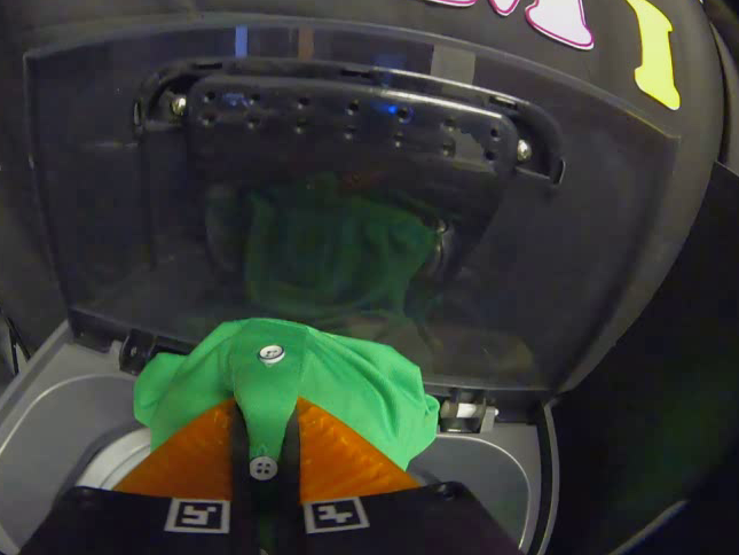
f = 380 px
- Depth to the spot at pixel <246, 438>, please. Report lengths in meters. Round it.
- 0.10 m.
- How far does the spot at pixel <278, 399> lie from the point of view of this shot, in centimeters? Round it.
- 12 cm.
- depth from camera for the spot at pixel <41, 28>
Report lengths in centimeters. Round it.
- 28 cm.
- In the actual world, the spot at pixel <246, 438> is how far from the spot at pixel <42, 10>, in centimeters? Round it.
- 72 cm.
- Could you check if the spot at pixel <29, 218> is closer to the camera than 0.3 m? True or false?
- False.
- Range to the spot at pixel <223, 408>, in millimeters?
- 118 mm.
